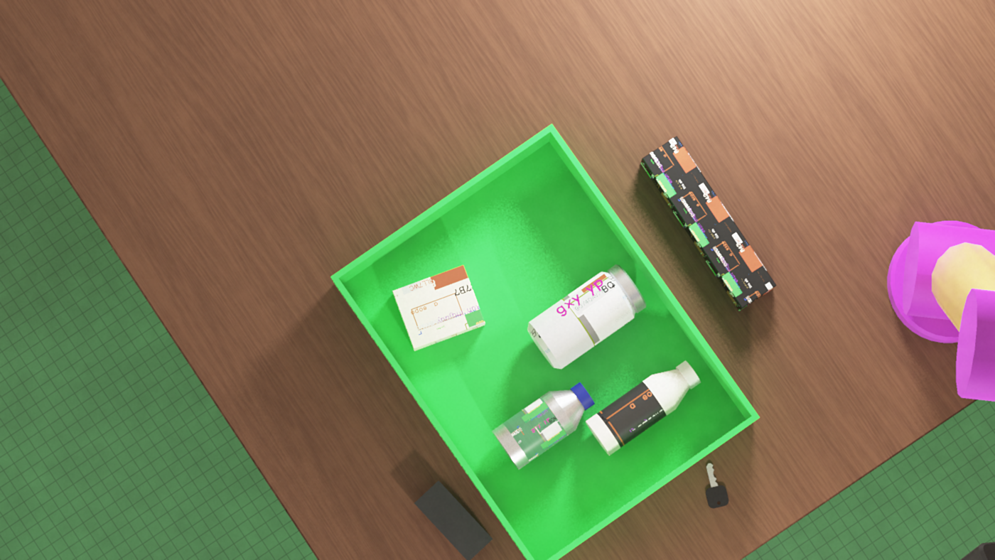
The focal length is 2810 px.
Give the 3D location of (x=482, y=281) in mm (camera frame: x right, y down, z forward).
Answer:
(-17, 1, 3190)

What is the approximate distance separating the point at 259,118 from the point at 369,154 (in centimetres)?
13.3

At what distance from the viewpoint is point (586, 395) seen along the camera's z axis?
10.287 feet

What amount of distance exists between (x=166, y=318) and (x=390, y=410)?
0.275 metres

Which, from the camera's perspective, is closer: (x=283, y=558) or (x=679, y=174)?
(x=679, y=174)

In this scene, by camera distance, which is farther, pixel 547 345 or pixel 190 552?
pixel 190 552

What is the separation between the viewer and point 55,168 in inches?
162.27

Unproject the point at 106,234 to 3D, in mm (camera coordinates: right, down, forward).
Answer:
(-445, -52, 3198)

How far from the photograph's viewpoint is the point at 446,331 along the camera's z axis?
10.359ft

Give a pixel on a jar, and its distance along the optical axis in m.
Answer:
(586, 316), 3.122 m

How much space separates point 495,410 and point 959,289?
0.584m

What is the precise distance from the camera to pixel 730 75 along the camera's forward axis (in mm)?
3218

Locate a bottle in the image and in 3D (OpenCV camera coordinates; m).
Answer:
[642,407], at (0.161, 0.142, 3.129)

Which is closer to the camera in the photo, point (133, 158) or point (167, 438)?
point (133, 158)

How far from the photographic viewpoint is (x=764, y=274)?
3157mm

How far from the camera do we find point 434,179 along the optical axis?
3.205 m

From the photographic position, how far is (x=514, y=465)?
316.8cm

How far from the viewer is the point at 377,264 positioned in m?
3.192

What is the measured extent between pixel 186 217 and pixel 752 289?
647 mm
